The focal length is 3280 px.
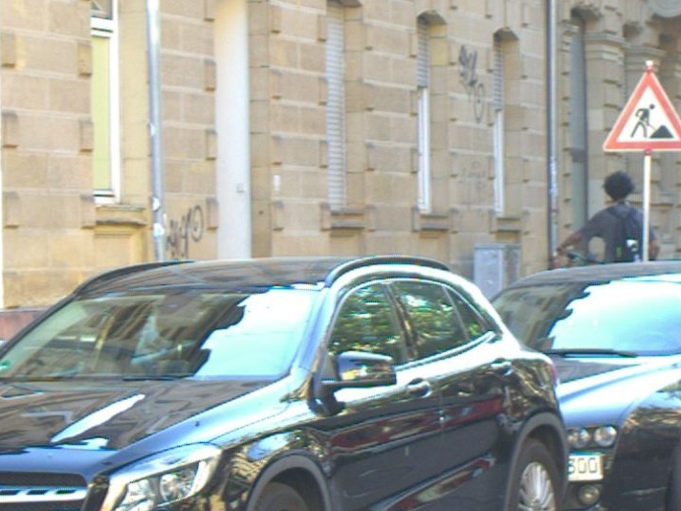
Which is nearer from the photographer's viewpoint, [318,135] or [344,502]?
[344,502]

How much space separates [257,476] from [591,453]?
11.0 ft

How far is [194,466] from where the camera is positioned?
38.1ft

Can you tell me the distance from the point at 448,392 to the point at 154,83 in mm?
14002

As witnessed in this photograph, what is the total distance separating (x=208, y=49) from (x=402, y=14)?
5.22 meters

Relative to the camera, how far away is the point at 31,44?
24.1m

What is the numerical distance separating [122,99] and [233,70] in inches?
72.9

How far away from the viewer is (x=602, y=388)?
16.6 meters

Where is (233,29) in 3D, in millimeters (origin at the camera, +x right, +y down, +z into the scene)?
(-912, -1923, 28041)

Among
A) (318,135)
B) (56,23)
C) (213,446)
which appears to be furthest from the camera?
(318,135)

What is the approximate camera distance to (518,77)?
119ft

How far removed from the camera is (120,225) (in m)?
25.6

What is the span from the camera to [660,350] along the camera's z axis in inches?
764

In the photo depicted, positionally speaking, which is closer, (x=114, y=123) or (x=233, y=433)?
(x=233, y=433)

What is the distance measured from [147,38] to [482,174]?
8.80 m

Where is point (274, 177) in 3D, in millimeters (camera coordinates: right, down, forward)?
(-591, -699, 29659)

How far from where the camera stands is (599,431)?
16170mm

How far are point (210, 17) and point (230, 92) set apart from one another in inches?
29.7

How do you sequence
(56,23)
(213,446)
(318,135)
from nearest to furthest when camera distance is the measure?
(213,446) < (56,23) < (318,135)

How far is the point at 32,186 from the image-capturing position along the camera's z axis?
2403cm

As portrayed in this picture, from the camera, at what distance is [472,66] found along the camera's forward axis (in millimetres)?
34818

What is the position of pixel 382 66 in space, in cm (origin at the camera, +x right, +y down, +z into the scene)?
(40, -183, 3209)

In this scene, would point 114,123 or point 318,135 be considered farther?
point 318,135
